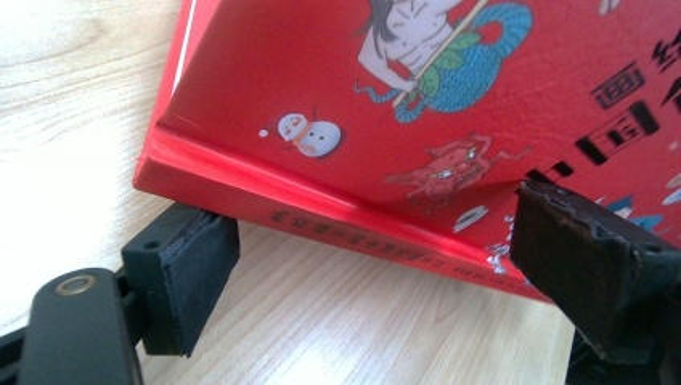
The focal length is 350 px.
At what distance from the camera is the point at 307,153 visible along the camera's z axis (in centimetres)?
7.9

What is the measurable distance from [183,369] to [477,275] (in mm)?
113

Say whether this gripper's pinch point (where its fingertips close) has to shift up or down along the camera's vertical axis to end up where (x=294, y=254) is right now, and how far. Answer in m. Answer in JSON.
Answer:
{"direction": "down", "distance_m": 0.023}

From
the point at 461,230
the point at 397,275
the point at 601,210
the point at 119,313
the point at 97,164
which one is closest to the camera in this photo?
the point at 119,313

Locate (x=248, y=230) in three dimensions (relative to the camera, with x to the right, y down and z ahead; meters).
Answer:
(-0.043, 0.018, 0.163)

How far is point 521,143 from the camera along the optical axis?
0.085 m

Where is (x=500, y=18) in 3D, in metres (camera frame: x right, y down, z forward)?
(0.030, -0.032, 0.064)

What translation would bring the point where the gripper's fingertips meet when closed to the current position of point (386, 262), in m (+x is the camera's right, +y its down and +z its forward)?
(0.018, 0.034, 0.094)

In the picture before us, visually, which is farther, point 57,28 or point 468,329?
point 468,329

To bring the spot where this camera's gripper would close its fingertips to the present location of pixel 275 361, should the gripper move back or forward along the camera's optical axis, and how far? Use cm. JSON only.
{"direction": "forward", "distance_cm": 3.5}

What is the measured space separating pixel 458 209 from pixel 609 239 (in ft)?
0.125

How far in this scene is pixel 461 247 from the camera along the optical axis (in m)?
0.114

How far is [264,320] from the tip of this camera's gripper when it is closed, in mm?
75

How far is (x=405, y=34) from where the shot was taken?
0.208 feet

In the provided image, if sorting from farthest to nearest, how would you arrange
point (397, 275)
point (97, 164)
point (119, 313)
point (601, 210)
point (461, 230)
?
point (397, 275) → point (97, 164) → point (461, 230) → point (601, 210) → point (119, 313)

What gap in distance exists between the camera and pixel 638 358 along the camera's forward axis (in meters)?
0.066

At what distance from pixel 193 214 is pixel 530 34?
79mm

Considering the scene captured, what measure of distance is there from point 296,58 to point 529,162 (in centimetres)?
6.5

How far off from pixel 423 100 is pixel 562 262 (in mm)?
49

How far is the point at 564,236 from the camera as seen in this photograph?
77 mm

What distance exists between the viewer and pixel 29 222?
11.7 cm

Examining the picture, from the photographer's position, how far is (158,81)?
0.163m

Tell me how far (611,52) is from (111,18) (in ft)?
0.629

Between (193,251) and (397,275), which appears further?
(397,275)

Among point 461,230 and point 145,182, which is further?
point 461,230

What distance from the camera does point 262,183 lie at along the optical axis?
79 millimetres

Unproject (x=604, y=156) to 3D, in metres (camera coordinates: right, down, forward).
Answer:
(0.070, -0.010, 0.092)
